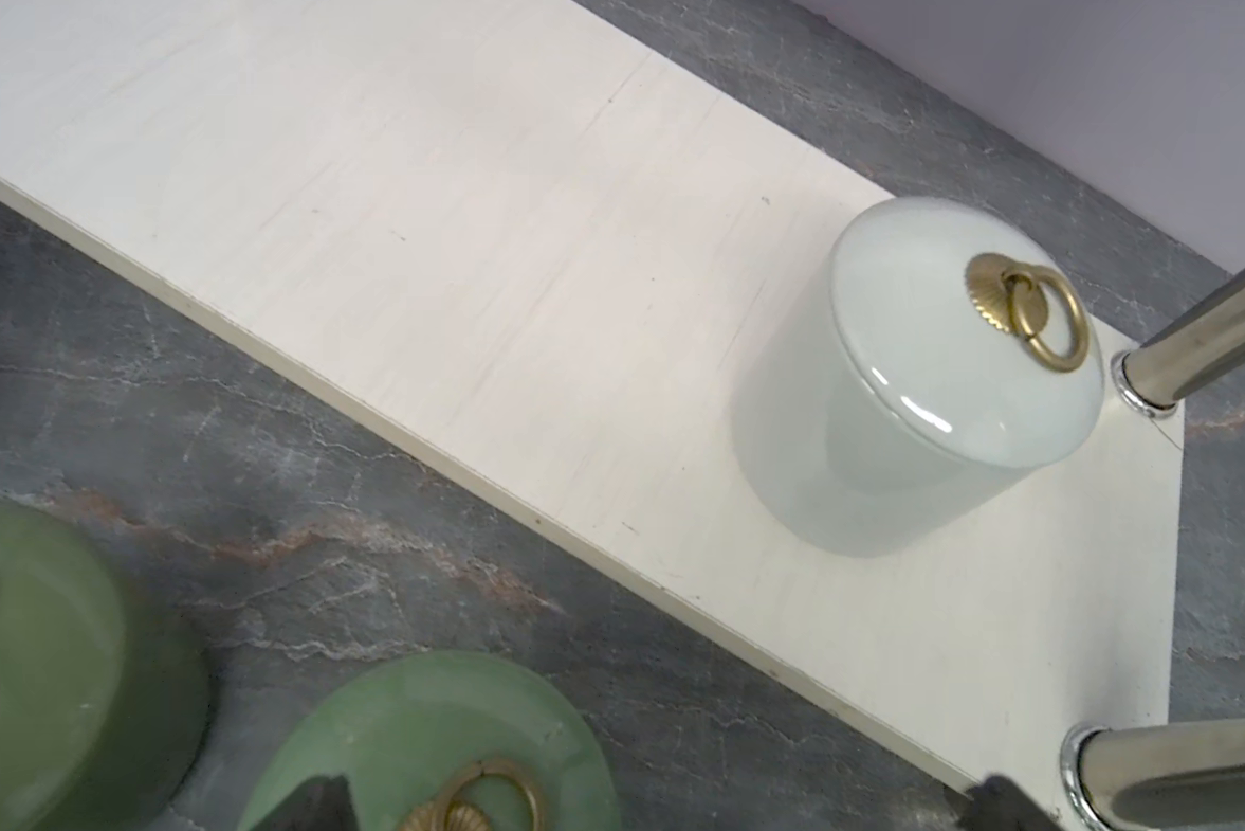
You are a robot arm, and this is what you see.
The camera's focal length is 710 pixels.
Let's figure out how wide the white canister is.
9.7 cm
